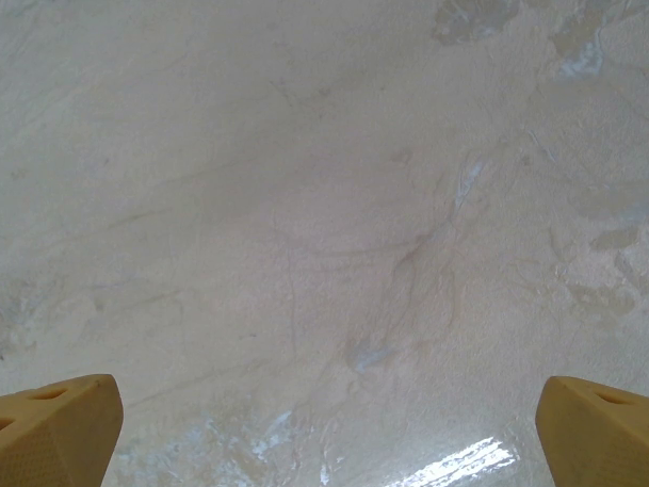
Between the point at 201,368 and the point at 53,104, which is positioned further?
the point at 53,104

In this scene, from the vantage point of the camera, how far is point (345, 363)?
0.198 metres

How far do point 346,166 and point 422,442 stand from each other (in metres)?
0.133

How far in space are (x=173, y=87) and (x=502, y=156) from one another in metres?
0.168

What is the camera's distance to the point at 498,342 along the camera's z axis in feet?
0.609

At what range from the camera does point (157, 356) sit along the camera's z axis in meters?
0.217

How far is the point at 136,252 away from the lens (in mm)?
221

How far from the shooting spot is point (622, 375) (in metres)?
0.175

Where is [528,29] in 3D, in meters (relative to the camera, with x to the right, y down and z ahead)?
(0.091, -0.096, 0.186)

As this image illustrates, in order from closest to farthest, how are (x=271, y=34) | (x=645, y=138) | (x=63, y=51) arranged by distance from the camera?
1. (x=645, y=138)
2. (x=271, y=34)
3. (x=63, y=51)

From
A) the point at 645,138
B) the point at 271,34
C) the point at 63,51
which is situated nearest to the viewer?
the point at 645,138

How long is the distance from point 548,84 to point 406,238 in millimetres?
92

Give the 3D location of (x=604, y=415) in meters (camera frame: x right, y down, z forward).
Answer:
(0.049, 0.030, 0.072)

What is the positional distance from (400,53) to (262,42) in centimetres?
6.9

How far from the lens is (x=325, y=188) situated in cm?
20.2

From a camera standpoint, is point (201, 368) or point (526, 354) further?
point (201, 368)

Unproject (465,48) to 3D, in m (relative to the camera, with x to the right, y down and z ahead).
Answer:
(0.065, -0.089, 0.191)

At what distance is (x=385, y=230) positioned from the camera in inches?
7.73

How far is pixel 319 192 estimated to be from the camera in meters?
0.203

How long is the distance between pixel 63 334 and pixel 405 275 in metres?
0.187

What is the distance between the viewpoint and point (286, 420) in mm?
203

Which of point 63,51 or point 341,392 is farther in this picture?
point 63,51

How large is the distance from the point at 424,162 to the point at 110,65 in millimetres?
177
